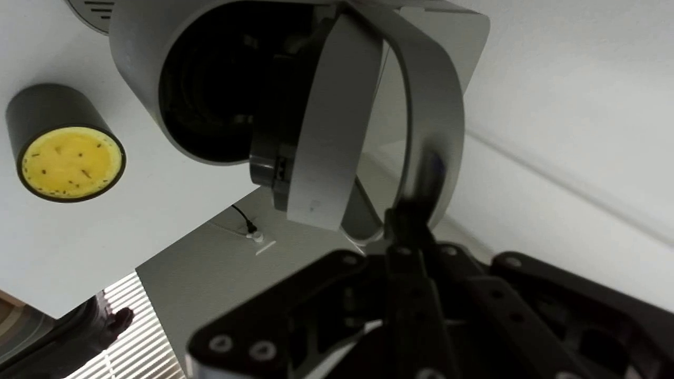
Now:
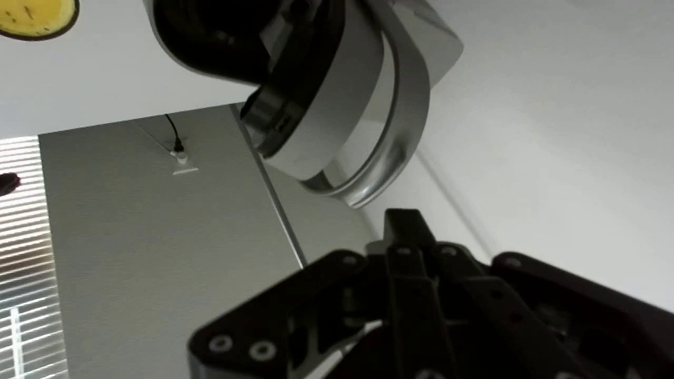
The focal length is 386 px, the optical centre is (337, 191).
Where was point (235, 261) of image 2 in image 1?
hidden
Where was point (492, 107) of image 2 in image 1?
[542, 64]
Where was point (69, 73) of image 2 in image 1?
[138, 207]
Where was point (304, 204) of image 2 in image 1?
hidden
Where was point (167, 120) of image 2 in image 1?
[234, 209]
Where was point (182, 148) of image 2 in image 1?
[255, 228]
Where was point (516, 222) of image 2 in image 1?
[627, 171]
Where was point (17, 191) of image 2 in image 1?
[134, 322]
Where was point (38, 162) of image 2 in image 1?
[141, 289]
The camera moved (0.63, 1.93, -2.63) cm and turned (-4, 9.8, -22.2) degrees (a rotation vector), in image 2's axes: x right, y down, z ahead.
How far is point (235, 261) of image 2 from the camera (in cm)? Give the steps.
In image 1: hidden, so can't triangulate
Estimated depth ≈ 99.1 cm
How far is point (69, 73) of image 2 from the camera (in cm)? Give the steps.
In image 1: (138, 207)
Lens distortion: small
Corrected for the turn = (138, 207) rotated by (4, -9.8, 22.2) degrees = (61, 82)
Disparity in y = 82 - 73 = 9 px, too small to triangulate
Estimated depth ≈ 52.9 cm
